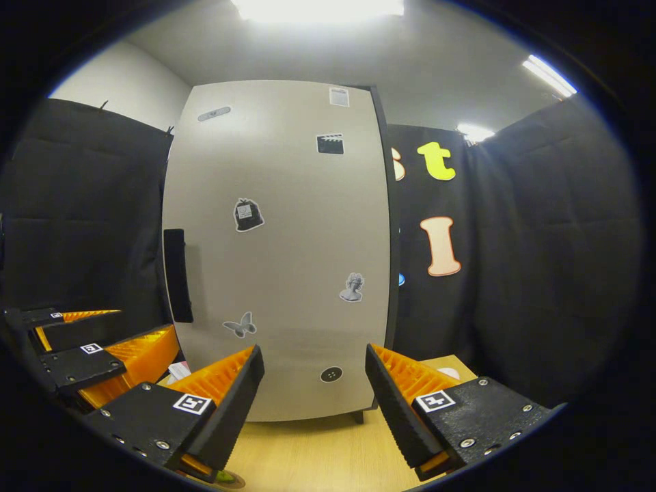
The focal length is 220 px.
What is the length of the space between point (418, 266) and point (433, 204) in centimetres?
35.3

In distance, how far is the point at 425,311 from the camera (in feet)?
2.889

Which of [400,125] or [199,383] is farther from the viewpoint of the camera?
[400,125]

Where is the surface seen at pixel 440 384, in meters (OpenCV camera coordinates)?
(0.060, 0.080, 0.081)

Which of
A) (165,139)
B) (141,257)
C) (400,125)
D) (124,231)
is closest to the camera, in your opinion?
(124,231)

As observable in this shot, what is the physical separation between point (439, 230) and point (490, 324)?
0.581 m

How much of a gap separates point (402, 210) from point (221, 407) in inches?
40.43

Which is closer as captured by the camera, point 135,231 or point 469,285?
point 135,231

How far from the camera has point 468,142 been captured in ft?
3.303

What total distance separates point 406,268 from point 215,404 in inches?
37.19

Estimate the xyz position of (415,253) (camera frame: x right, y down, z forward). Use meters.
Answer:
(0.395, 0.038, 0.929)

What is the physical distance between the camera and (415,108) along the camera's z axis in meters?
1.161

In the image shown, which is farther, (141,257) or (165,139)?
(165,139)

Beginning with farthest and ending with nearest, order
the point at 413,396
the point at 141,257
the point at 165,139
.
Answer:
the point at 165,139 → the point at 141,257 → the point at 413,396

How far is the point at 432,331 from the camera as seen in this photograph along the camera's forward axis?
0.862m

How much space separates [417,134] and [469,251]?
0.794 m

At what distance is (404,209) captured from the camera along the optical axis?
38.22 inches

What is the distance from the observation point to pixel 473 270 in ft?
2.903

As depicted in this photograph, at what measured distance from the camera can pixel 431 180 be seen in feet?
3.250

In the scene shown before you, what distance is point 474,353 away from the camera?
80.2 centimetres

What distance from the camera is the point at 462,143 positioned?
101.8 cm

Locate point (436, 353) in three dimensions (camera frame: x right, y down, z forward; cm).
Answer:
(53.3, 57.8, 84.5)

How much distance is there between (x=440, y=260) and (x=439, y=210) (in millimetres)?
272
